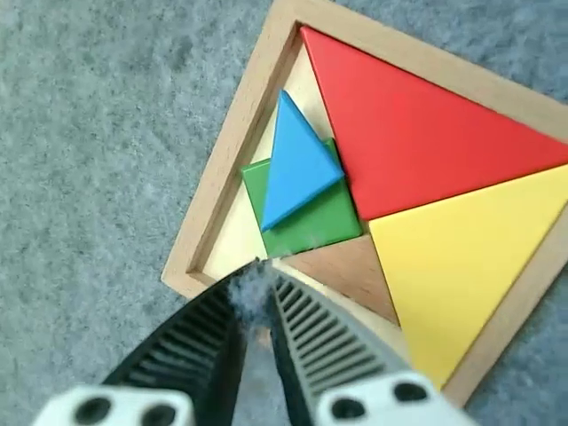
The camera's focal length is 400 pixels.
**Estimate how far from the lens the brown triangle located at x=351, y=271 is.**
14.0 centimetres.

**How far from the green square located at x=319, y=224 is the light-blue triangle located at x=297, y=160?**
2.4 centimetres.

**Distance of point x=50, y=370 from the lens?**
20.0 centimetres.

**Need depth of point x=553, y=37 from the camera.**
12.1 centimetres.

**How far off is the large red triangle located at x=417, y=133 from the brown triangle located at x=351, y=271?**
5.1 centimetres.

**Not the pixel distance, the real one: how far is point x=526, y=258 from the large yellow triangle located at x=461, y=267?**
1.9 centimetres.

**which is deeper the light-blue triangle located at x=297, y=160 or point x=153, y=61**
Point x=153, y=61.

